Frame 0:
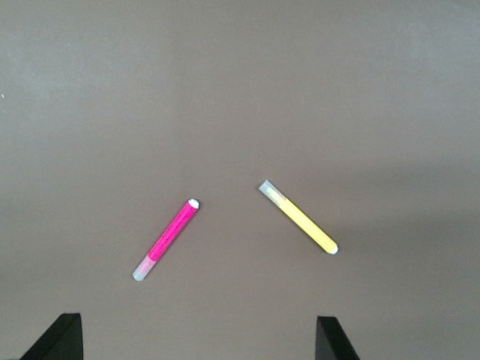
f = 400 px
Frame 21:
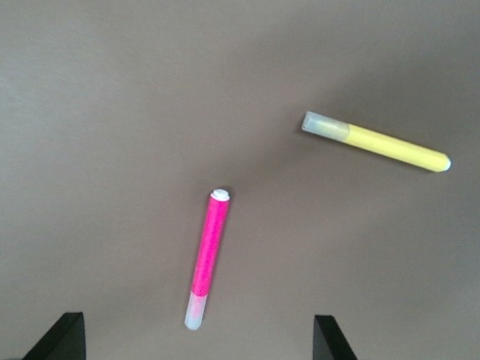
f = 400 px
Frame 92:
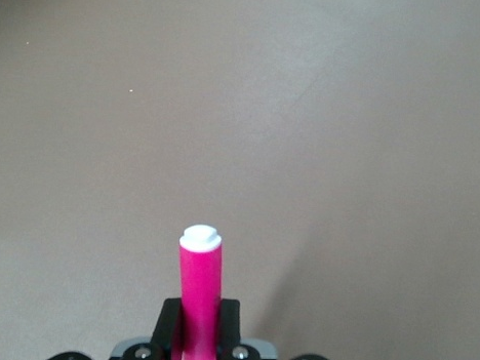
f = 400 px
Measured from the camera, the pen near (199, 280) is 14.3 centimetres away.
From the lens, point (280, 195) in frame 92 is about 36.9 centimetres away.
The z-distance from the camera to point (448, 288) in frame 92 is 34.3 centimetres.
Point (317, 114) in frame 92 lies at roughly 40.7 centimetres from the camera.
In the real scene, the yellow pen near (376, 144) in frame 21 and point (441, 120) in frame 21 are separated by 6.4 centimetres, point to point.
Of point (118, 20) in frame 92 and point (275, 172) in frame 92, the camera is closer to point (275, 172) in frame 92.
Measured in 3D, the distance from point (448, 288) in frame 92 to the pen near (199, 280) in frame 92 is 28.3 centimetres.
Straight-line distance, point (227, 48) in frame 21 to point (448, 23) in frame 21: 17.5 centimetres.
